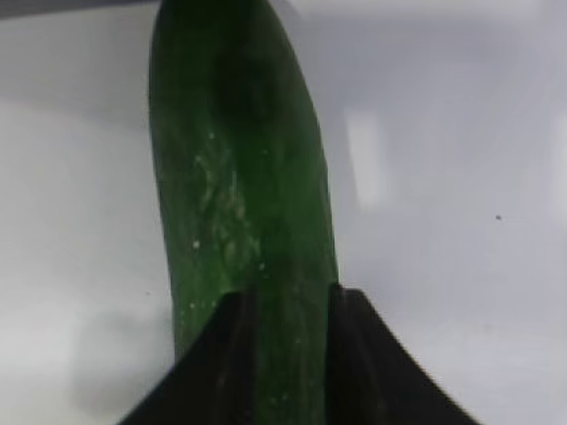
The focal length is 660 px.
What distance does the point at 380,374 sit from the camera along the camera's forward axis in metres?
0.087

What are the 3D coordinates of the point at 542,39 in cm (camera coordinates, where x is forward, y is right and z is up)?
(22.0, 8.7, 5.8)

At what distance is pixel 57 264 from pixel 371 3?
111 millimetres

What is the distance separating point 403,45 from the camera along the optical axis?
0.194 metres

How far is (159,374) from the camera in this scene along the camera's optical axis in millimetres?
168

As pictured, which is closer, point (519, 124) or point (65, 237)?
point (65, 237)

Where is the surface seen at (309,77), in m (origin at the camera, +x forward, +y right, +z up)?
(0.180, 0.007, 0.037)

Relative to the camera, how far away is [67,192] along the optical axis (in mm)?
155

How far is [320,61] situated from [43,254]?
0.088 metres

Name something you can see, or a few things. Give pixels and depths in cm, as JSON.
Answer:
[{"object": "cucumber", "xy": [245, 241], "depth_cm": 11.9}]

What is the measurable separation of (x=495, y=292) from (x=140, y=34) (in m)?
0.140

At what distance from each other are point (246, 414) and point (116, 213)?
7.6 centimetres

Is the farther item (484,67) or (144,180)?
(484,67)

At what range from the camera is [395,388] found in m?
0.084

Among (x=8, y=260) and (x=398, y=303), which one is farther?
(x=398, y=303)

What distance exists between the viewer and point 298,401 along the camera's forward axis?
0.124 m

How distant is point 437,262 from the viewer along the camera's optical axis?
207 mm

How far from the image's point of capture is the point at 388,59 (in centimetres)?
19.2
